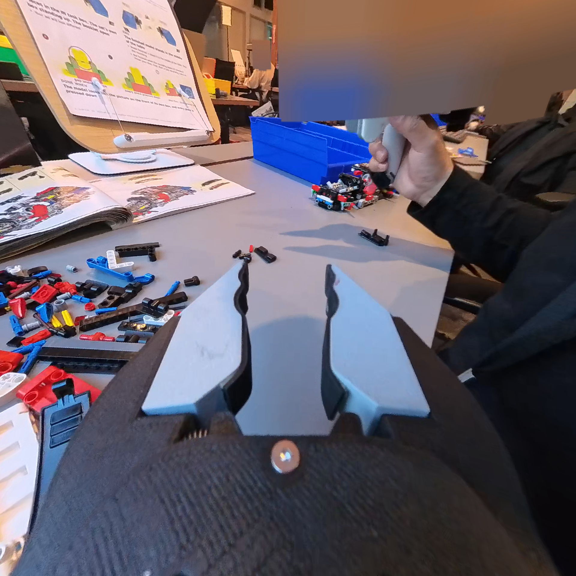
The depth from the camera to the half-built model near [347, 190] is 487 mm.
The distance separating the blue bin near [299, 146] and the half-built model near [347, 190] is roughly 197 mm.
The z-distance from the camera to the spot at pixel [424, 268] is 356 mm.
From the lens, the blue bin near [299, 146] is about 584 mm away.
